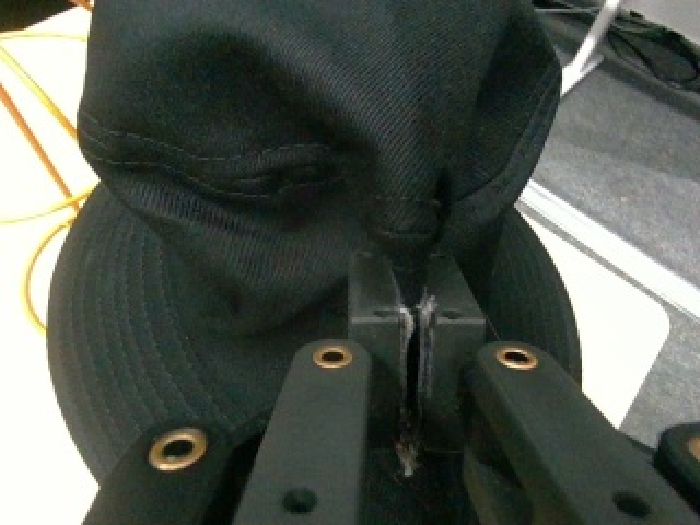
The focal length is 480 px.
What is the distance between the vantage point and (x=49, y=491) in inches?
13.51

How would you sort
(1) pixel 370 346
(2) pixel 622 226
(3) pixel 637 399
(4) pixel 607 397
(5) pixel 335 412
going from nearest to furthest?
1. (5) pixel 335 412
2. (1) pixel 370 346
3. (4) pixel 607 397
4. (3) pixel 637 399
5. (2) pixel 622 226

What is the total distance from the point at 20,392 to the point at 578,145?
1.50 m

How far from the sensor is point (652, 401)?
1036 mm

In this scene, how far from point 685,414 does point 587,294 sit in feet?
2.66

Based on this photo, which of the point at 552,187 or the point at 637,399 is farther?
the point at 552,187

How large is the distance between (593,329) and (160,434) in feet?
1.50

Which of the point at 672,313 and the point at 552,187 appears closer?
the point at 672,313

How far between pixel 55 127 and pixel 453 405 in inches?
23.25

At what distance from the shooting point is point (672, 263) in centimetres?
122.9

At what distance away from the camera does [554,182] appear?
4.425ft

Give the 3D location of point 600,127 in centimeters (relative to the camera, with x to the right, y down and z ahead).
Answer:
(78.6, -42.3, 148.4)

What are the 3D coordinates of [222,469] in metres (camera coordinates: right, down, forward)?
(-0.015, 0.025, 0.057)

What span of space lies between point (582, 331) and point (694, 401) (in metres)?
0.85

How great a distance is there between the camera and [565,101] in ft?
5.05

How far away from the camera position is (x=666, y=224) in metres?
1.30

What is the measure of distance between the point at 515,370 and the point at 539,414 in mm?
10

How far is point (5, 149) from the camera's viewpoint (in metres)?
0.51

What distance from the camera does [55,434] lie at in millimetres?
363

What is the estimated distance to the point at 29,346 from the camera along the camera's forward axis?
15.61 inches

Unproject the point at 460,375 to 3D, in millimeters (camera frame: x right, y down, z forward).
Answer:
(19, 20, 83)

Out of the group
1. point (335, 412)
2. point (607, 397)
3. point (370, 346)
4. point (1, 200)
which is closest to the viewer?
point (335, 412)

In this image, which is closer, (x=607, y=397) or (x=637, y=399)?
(x=607, y=397)
